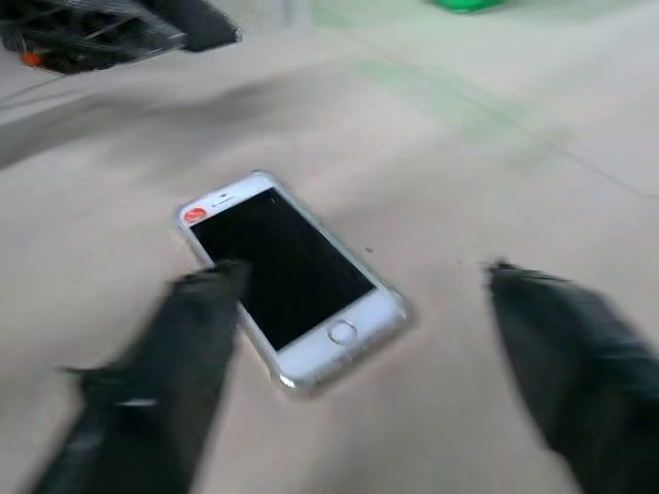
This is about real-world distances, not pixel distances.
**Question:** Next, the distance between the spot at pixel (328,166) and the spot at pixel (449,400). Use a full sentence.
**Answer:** Taking depth into account, the spot at pixel (328,166) and the spot at pixel (449,400) are 14.3 cm apart.

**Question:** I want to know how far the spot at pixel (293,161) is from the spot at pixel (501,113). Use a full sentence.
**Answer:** A string stretched from the spot at pixel (293,161) to the spot at pixel (501,113) would measure 13.6 cm.

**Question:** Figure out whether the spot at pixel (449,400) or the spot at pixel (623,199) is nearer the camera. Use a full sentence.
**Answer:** Weighing the spot at pixel (623,199) against the spot at pixel (449,400) for camera distance, the nearer is the spot at pixel (449,400).

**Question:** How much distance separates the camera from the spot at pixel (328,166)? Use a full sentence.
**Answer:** In camera coordinates, the spot at pixel (328,166) has a depth of 23.3 cm.

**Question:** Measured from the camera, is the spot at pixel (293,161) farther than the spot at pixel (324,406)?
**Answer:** yes

